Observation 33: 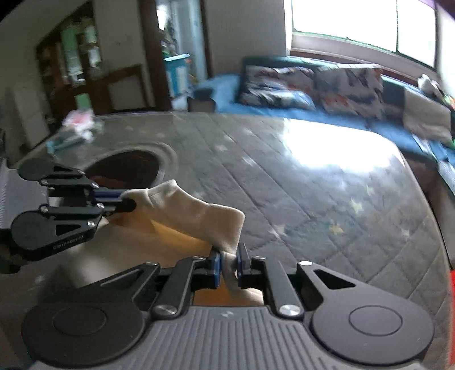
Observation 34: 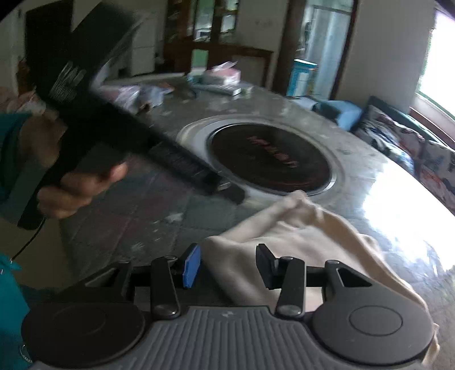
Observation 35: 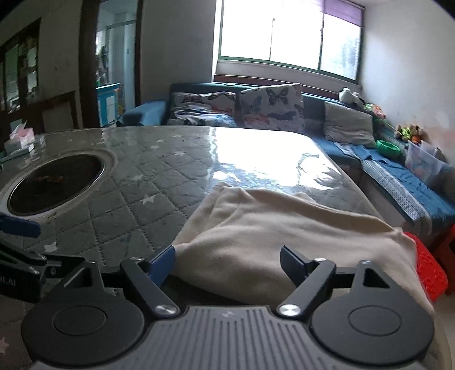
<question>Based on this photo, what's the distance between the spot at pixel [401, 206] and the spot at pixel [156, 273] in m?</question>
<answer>1.47</answer>
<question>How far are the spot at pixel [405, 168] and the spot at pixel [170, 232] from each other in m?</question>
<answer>2.08</answer>
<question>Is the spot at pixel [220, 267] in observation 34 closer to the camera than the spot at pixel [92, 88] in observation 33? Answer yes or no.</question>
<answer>Yes</answer>
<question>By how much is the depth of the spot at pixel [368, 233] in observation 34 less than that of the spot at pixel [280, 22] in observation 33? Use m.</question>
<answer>1.18</answer>
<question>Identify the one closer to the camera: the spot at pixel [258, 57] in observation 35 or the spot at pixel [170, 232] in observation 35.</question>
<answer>spot at pixel [170, 232] in observation 35</answer>
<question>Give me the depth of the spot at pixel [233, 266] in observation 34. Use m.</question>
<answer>0.16</answer>
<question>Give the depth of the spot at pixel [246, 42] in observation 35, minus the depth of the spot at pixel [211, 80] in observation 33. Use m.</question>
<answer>0.72</answer>
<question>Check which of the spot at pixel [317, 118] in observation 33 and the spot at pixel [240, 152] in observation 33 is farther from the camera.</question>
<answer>spot at pixel [317, 118] in observation 33</answer>
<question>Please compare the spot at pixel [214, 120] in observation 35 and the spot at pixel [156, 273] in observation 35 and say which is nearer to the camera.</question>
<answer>spot at pixel [156, 273] in observation 35</answer>
